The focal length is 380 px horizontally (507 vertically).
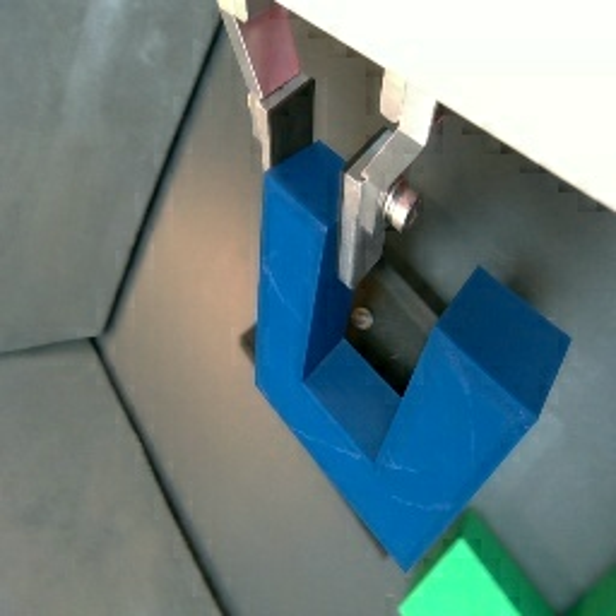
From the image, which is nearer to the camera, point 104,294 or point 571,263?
point 571,263

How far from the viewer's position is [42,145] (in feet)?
0.962

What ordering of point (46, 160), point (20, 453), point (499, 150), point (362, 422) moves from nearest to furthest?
point (362, 422) → point (499, 150) → point (46, 160) → point (20, 453)

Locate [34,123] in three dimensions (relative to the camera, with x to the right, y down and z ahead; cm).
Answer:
(-20.6, -10.7, 28.8)

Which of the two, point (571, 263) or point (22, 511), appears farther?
point (22, 511)

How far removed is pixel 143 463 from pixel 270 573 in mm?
134

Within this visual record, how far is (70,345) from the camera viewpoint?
36.5cm

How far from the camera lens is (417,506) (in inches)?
5.25

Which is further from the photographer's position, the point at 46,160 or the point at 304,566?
the point at 46,160

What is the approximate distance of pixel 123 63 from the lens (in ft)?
0.914

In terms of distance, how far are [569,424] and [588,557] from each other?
45mm

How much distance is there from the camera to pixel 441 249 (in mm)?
201

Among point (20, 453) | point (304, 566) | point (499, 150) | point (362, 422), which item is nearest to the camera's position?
point (362, 422)

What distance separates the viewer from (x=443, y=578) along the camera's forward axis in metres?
0.173

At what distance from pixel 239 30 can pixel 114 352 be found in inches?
11.90

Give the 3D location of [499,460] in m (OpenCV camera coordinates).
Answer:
(0.053, 0.031, 0.100)

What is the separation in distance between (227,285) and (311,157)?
15.7 centimetres

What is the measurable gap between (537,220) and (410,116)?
0.118m

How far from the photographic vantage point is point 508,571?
0.176 meters

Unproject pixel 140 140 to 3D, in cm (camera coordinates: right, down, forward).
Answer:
(-12.8, -10.0, 29.8)

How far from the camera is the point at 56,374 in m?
0.352

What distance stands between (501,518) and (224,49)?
0.950ft

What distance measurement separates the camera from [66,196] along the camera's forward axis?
12.12 inches
